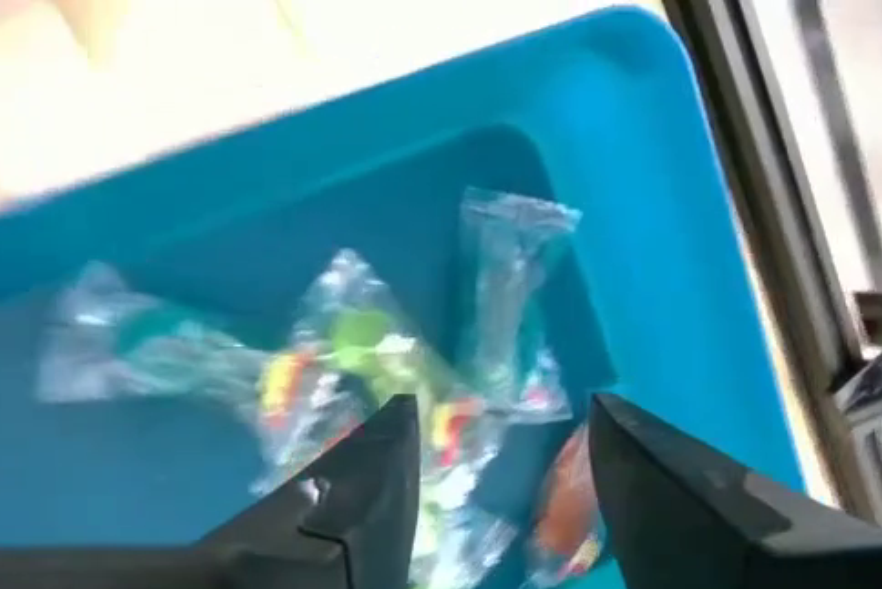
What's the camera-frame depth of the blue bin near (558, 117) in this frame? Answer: About 7.3 inches.
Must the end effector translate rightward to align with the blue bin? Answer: Yes.
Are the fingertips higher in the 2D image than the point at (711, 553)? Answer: Yes.
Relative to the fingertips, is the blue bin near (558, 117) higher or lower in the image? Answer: Higher.
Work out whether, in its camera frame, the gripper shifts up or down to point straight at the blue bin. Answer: Up.
